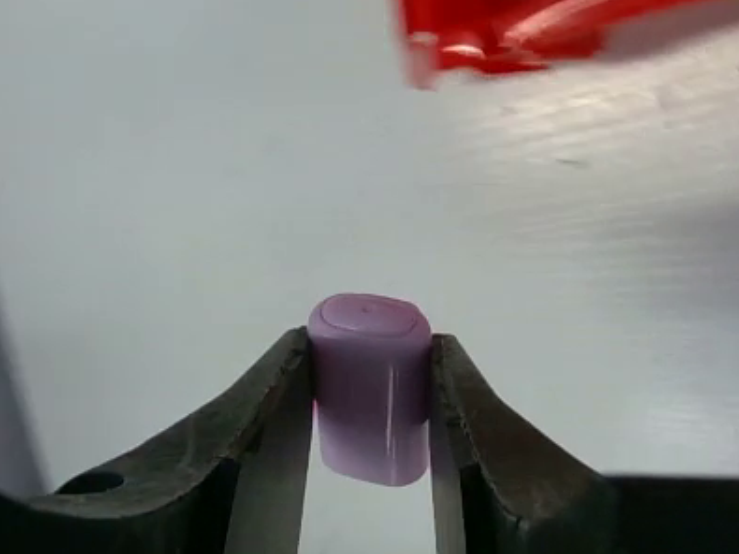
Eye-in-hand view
**Question:** Which is the more faraway one, pixel 244,264 or pixel 500,315?
**Answer:** pixel 244,264

**Question:** Is pixel 603,427 nearer the camera than pixel 386,536, or is it the reverse?
**Answer:** pixel 603,427

**Question:** How distant is pixel 126,40 from pixel 500,315, in cm? A rough figure will do.
**Answer:** 22cm

**Question:** what depth is pixel 352,532 at
Give it in cm. A rough figure will do.
**Answer:** 35cm

**Question:** What is the depth value of pixel 464,21, in cm? A rough figure will do.
**Answer:** 22cm

**Question:** Could you tell me how far apart pixel 244,264 and pixel 352,532 really are, in cm? A rough figure will do.
**Answer:** 13cm

**Question:** What's the depth to pixel 126,40, in cm? A rough figure will do.
**Answer:** 35cm

